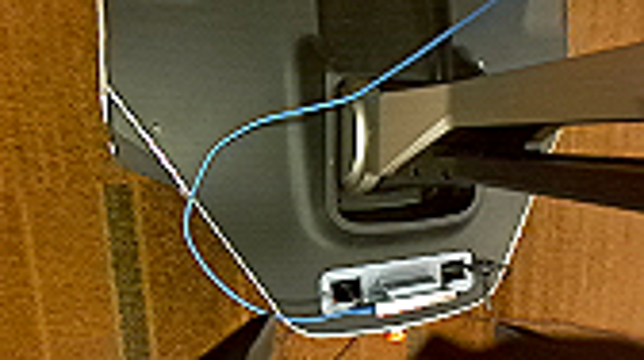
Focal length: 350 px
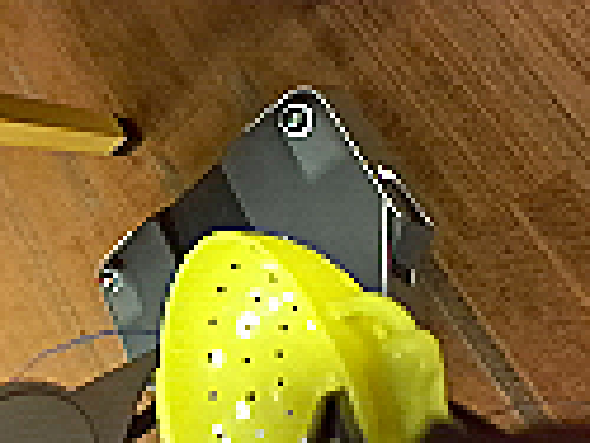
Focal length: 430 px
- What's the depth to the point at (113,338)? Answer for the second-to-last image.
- 0.641m.
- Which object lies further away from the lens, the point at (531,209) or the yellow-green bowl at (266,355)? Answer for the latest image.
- The point at (531,209).
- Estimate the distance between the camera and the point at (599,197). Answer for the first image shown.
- 0.167m.
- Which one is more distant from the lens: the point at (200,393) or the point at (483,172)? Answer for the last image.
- The point at (483,172).
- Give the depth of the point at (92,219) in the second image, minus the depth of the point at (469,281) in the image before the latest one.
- 0.878m.
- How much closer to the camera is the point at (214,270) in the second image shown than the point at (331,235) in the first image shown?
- 0.204m.
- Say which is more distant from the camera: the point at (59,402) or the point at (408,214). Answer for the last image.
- The point at (408,214).
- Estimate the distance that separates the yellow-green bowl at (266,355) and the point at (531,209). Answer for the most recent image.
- 0.769m.
